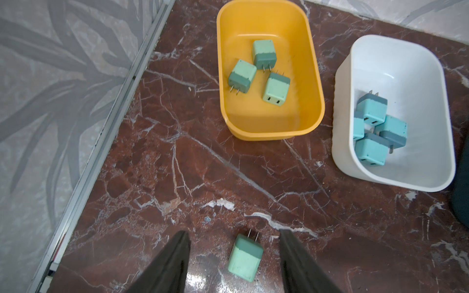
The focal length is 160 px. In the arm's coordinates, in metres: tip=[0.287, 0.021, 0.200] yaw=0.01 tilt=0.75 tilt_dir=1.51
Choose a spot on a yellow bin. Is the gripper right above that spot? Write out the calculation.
Yellow bin: pixel (250, 20)
Spot straight below the gripper: (226, 210)
Gap right in the image: about 0.044 m
Gap up in the image: about 0.336 m
Image right, in the arm's axes = (cos(yaw), sin(yaw)) = (cos(0.01), sin(0.01)) = (1.000, 0.010)
Image up, in the arm's axes = (-sin(yaw), cos(yaw)) = (-0.010, 1.000)
Move = gap right * image right + gap up * image up = 0.044 * (1.000, 0.010) + 0.336 * (-0.010, 1.000) = (0.041, 0.336) m
Goal = tip + move = (0.287, 0.021) + (0.041, 0.336) = (0.328, 0.357) m
Distance to move = sqrt(0.041^2 + 0.336^2) = 0.338 m
Lined up (within 0.02 m)? 0.338 >= 0.02, so no
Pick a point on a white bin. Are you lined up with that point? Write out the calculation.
White bin: pixel (391, 66)
Spot straight below the gripper: (226, 210)
Gap right in the image: about 0.333 m
Gap up in the image: about 0.257 m
Image right, in the arm's axes = (cos(yaw), sin(yaw)) = (cos(0.01), sin(0.01)) = (1.000, 0.010)
Image up, in the arm's axes = (-sin(yaw), cos(yaw)) = (-0.010, 1.000)
Move = gap right * image right + gap up * image up = 0.333 * (1.000, 0.010) + 0.257 * (-0.010, 1.000) = (0.330, 0.260) m
Goal = tip + move = (0.287, 0.021) + (0.330, 0.260) = (0.617, 0.281) m
Distance to move = sqrt(0.330^2 + 0.260^2) = 0.420 m
Lined up (within 0.02 m)? 0.420 >= 0.02, so no
